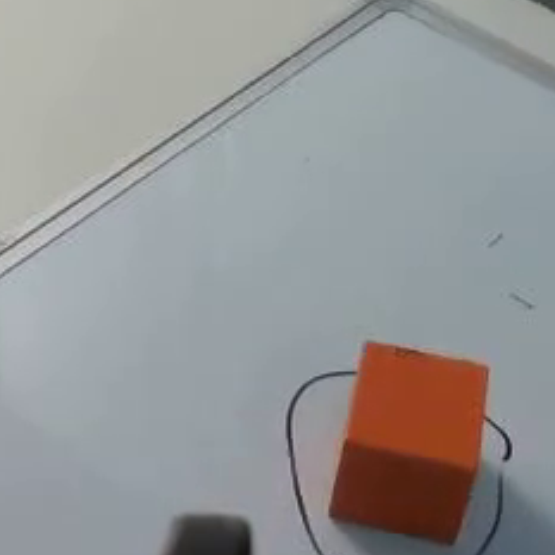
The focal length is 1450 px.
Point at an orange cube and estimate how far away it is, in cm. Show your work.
Position in the image: (410, 453)
Opposite edges: (395, 531), (430, 353)
Size in pixels = √((430 - 395)² + (531 - 353)²) = 181 px
Actual size ≈ 6.8 cm
Depth = focal length × actual size / size in pixels = 1450 × 6.8 / 181 = 54.5 cm
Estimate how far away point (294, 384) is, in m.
0.603
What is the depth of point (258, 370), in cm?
60.8
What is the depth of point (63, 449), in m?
0.574
